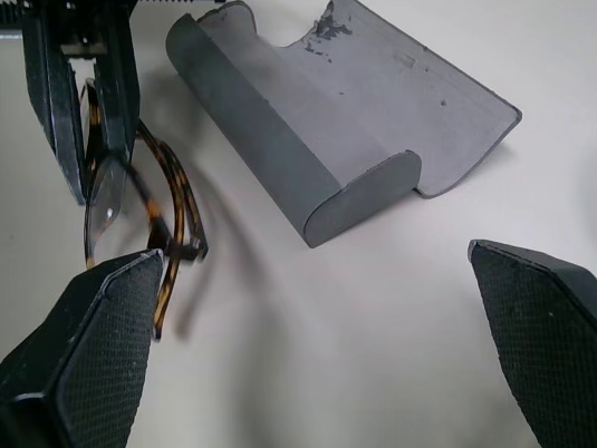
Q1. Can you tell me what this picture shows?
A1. A pair of tortoiseshell-patterned glasses is held by a black gripper beside an open grey case on a white surface.

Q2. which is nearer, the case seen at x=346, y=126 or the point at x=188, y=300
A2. The point at x=188, y=300.

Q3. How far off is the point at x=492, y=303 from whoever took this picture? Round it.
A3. Approximately 9 centimetres.

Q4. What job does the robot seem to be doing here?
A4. Probably putting glasses into a case

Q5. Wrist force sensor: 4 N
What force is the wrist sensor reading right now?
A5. 4 N

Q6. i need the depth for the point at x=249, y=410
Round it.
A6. Approximately 14 centimetres.

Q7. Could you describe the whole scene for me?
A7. On a plain white surface lies an open grey item that looks like a glasses case, with a worn dark patch near its top edge. At the left, a black gripper holds dark glasses with amber-brown patterning. Two dark, textured gripper fingers reach in from the lower corners.

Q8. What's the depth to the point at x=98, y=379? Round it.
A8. Approximately 6 centimetres.

